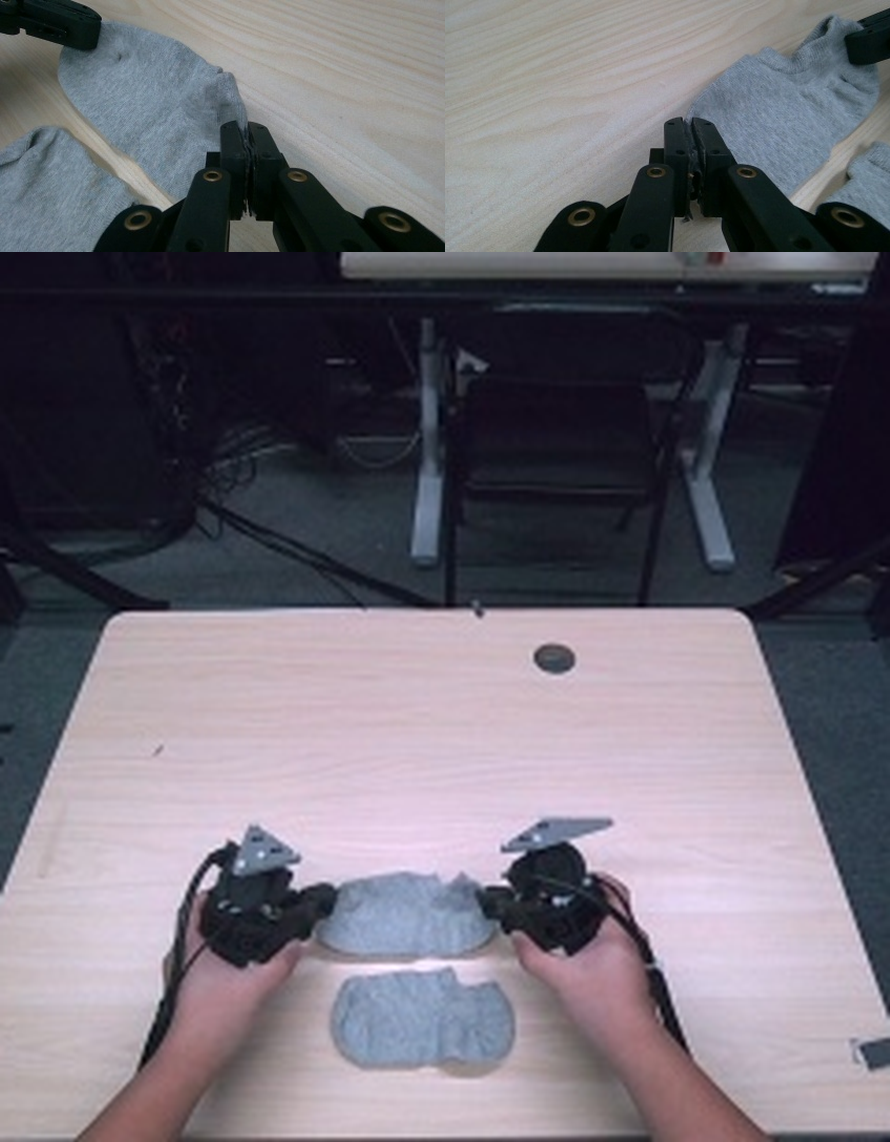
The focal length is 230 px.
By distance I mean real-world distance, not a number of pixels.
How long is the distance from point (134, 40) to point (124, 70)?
0.079 feet

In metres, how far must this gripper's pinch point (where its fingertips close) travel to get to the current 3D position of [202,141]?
0.021

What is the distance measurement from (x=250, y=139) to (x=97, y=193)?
0.100m

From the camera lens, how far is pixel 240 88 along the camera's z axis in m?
0.150

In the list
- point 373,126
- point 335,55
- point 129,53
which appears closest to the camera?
point 373,126

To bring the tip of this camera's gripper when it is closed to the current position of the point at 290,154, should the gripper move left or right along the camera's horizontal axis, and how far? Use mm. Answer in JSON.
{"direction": "right", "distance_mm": 29}

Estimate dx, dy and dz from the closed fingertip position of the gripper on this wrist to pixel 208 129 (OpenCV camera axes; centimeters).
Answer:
(-1.6, -0.4, 0.9)

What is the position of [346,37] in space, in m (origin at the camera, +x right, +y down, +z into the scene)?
(0.083, -0.059, 0.151)

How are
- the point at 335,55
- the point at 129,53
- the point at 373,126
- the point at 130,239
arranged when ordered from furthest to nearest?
1. the point at 129,53
2. the point at 335,55
3. the point at 373,126
4. the point at 130,239

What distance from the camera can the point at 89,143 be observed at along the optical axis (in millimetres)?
154

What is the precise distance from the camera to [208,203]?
59 mm

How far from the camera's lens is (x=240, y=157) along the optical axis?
76mm

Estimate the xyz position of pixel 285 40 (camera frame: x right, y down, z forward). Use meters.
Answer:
(0.045, -0.060, 0.160)

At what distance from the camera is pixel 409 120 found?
4.81 inches

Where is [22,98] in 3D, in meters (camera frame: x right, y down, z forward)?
(-0.163, -0.023, 0.185)

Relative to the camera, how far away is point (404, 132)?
120 millimetres

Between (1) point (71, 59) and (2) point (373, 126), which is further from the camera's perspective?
(1) point (71, 59)

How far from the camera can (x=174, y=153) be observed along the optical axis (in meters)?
0.121

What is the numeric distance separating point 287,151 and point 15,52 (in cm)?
26.0

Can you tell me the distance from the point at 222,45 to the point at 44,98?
0.483 feet

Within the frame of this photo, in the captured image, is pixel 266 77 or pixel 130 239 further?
pixel 266 77

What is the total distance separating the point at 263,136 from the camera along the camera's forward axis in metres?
0.089

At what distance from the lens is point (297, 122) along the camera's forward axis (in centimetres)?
13.3

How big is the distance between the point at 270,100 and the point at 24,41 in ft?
0.791

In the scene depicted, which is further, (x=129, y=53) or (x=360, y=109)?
(x=129, y=53)

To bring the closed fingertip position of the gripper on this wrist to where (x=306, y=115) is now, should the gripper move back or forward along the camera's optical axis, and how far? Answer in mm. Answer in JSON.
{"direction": "forward", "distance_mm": 21}

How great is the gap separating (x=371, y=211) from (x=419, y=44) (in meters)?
0.138
